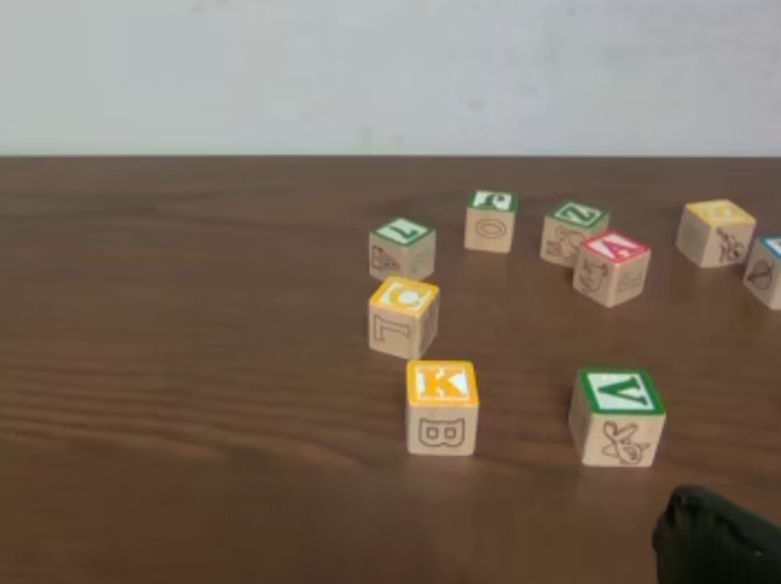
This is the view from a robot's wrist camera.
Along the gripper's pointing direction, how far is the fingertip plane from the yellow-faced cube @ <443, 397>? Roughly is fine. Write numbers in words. Eighteen centimetres
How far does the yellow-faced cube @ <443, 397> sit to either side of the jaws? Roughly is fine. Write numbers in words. Right: six centimetres
